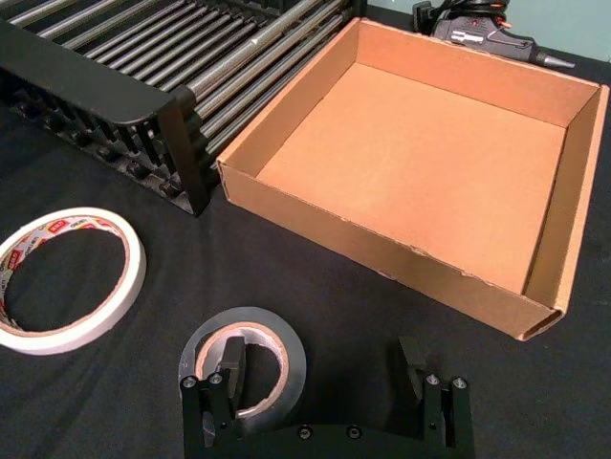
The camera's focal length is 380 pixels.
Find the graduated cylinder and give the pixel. can't see any graduated cylinder
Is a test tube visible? no
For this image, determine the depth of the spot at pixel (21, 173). approx. 11.2 in
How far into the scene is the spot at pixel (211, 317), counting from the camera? approx. 7.7 in
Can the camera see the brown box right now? yes
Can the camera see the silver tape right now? yes
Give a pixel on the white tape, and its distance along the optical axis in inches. (67, 277), 9.1 in
